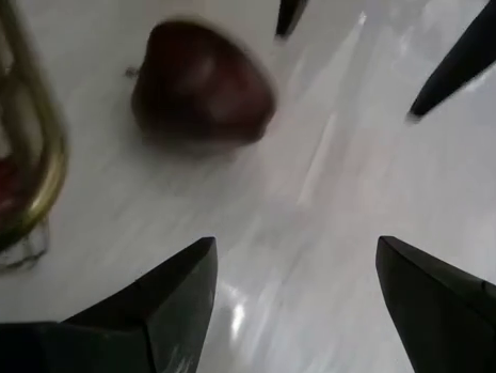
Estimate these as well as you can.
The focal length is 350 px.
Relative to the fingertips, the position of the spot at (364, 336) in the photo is lower.
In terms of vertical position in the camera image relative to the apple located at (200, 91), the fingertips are further down.
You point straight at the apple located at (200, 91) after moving 4.2 cm left and 4.3 cm up.
